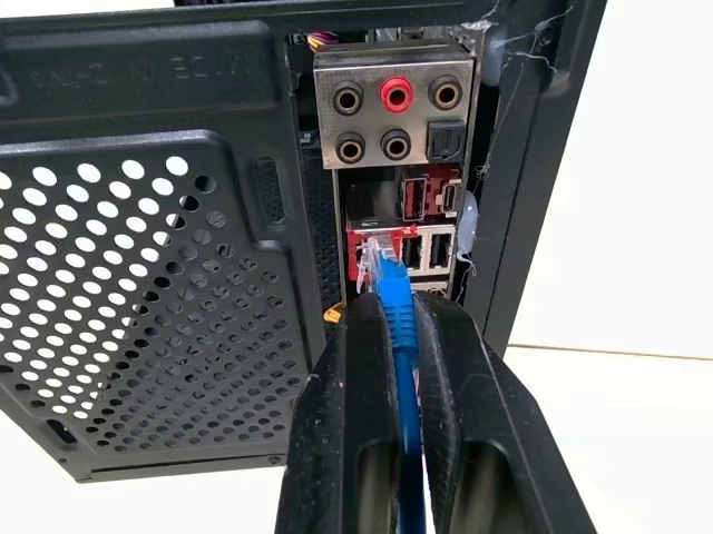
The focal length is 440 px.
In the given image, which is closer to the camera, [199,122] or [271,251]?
[199,122]

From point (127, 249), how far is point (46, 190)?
24 millimetres

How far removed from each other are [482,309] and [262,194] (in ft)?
0.27

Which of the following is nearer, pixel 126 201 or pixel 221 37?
pixel 221 37

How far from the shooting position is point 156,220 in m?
0.12

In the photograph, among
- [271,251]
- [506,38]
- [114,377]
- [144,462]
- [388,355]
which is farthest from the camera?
[144,462]

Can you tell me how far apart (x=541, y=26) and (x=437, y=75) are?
0.077 feet

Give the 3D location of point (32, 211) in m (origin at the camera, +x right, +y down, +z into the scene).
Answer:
(-0.081, -0.014, 0.111)

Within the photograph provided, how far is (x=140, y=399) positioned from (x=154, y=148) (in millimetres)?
106

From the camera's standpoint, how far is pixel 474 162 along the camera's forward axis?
0.12 meters

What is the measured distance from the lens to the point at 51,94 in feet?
0.31

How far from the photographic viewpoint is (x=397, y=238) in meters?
0.13

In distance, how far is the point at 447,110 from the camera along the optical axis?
10.6cm

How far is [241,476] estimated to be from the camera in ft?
0.69

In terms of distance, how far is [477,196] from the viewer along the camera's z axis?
0.12 meters

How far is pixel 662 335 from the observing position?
25.7 cm

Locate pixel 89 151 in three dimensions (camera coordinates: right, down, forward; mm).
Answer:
(-61, -27, 102)

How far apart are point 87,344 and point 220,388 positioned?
1.88 inches

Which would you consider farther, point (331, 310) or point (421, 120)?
point (331, 310)

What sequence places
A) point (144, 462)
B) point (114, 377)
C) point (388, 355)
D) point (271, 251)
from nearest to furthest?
1. point (388, 355)
2. point (271, 251)
3. point (114, 377)
4. point (144, 462)

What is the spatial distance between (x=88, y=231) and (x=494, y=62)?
11.0cm

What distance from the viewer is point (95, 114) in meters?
0.10

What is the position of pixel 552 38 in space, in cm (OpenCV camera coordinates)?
(4.3, -4.9, 9.4)
